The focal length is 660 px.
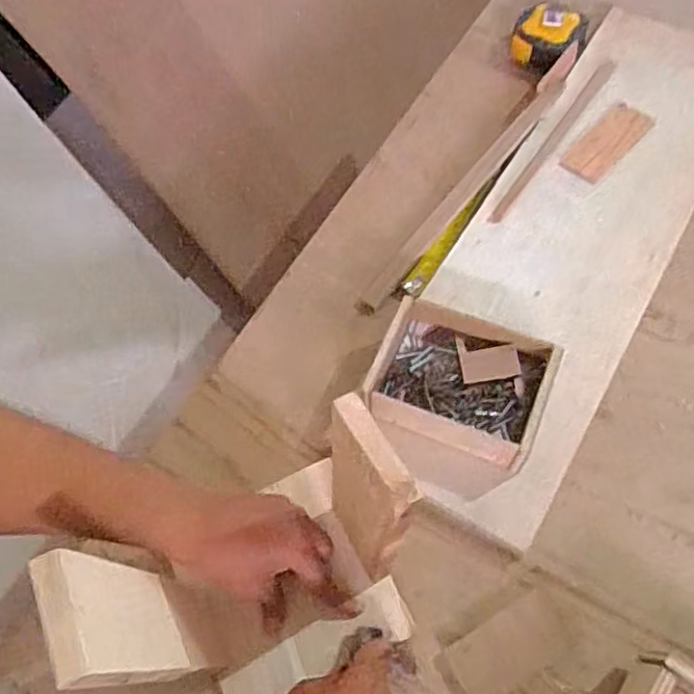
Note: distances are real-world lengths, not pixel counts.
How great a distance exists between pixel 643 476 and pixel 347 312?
12.10 inches

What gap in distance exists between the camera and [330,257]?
2.284ft

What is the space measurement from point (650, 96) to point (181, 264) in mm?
723

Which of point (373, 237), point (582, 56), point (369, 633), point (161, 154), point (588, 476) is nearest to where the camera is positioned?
point (369, 633)

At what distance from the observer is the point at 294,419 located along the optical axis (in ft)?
2.03

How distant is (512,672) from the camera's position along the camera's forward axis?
1.655 feet

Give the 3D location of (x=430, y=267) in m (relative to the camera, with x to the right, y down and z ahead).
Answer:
(0.085, -0.080, 0.672)

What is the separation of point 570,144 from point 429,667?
54.8 centimetres

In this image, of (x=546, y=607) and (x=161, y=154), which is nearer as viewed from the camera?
(x=546, y=607)

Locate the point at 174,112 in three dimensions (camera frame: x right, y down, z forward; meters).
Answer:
(-0.327, -0.442, 1.253)

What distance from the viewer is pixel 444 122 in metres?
0.78

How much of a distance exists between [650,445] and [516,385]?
0.13 metres

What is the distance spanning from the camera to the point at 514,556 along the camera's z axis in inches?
21.37

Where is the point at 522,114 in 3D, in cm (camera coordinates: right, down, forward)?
(19.8, -26.2, 74.9)

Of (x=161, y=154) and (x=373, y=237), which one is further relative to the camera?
(x=161, y=154)

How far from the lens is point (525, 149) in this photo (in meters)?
0.73

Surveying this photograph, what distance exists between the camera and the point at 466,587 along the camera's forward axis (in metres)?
0.54

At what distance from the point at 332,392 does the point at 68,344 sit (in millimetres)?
547

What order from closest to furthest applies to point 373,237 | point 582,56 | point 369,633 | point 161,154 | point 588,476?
point 369,633
point 588,476
point 373,237
point 582,56
point 161,154

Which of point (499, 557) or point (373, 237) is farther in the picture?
point (373, 237)

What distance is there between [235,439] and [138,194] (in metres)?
0.57

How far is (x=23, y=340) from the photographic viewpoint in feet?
3.10

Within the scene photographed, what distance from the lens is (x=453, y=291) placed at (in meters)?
0.66
